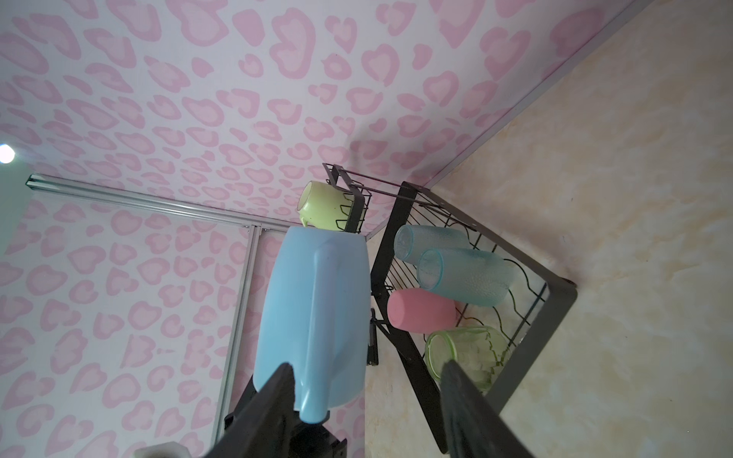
(1) Checking: how far is the green tumbler near (468, 348) from my camera right now?
Solution: 33.2 centimetres
(2) between the dish rack near (556, 302) and the pink cup near (420, 309) which is further from camera
Solution: The pink cup
(3) Does the light-blue mug near (313, 309) measure less than 3 centimetres from side to side? Write 1 for yes and 0 for no.
Solution: 0
(4) How far are the pink cup near (420, 309) and the dish rack near (556, 302) from each other?
Solution: 19.7 centimetres
